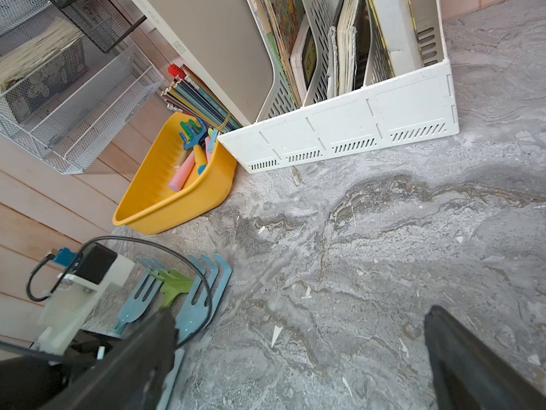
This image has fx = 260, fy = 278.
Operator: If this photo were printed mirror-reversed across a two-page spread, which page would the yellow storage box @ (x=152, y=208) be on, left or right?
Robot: right
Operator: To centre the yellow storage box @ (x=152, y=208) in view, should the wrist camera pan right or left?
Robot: left
